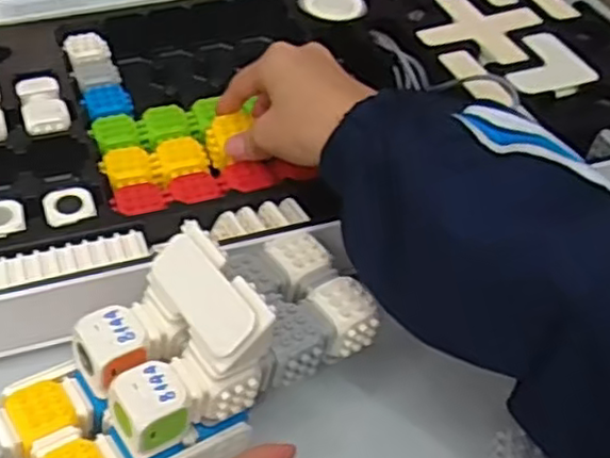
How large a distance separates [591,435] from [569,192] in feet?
0.343

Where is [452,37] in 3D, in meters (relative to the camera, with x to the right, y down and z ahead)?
(0.113, -0.150, 0.613)

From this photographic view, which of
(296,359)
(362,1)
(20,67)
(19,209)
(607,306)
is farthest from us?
(362,1)

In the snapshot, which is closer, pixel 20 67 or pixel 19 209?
pixel 19 209

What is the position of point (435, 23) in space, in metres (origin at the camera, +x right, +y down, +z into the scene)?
(0.103, -0.168, 0.635)

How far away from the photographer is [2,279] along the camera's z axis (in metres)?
0.393

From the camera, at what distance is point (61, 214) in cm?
43.4

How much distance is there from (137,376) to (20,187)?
0.594ft

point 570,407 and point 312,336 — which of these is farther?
point 312,336

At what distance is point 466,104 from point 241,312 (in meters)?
0.166

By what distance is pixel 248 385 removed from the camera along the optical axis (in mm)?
348

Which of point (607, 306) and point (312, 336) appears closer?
point (607, 306)

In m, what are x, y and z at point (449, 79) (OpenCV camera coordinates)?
(0.104, -0.111, 0.576)

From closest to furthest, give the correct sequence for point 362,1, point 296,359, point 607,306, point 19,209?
point 607,306
point 296,359
point 19,209
point 362,1

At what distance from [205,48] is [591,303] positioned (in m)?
0.428

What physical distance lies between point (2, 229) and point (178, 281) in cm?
14.6

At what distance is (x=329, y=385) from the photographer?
419 millimetres

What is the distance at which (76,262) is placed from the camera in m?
0.407

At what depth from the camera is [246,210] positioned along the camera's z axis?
17.93 inches

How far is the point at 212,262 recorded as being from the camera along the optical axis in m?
0.342

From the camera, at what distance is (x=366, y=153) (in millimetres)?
370

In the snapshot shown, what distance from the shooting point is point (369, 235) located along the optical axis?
375 millimetres

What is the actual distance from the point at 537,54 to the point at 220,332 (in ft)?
1.307
